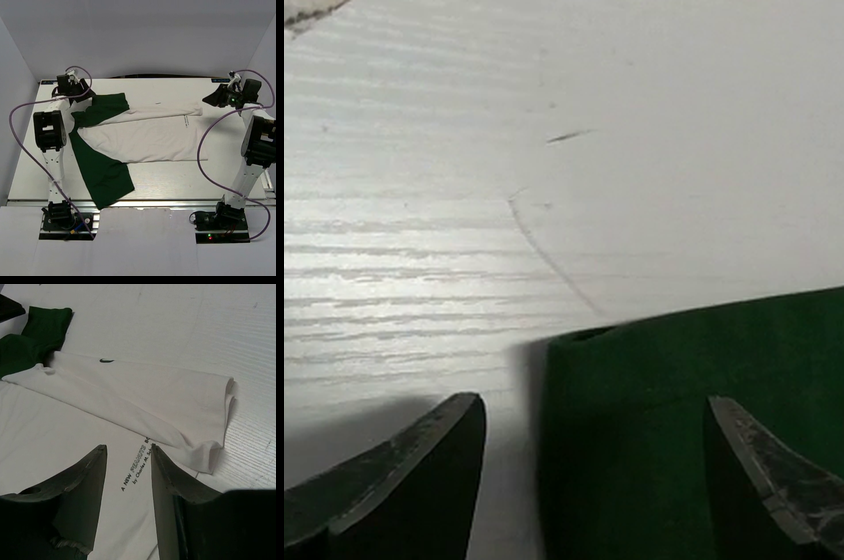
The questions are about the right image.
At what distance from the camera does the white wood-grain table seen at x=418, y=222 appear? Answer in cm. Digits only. 16.8
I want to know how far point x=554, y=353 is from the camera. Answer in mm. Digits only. 173
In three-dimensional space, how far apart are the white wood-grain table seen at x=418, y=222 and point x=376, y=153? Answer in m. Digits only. 0.018
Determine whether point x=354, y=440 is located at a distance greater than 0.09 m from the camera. Yep.
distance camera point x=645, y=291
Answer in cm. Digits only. 19.4
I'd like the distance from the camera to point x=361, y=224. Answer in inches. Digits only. 6.4
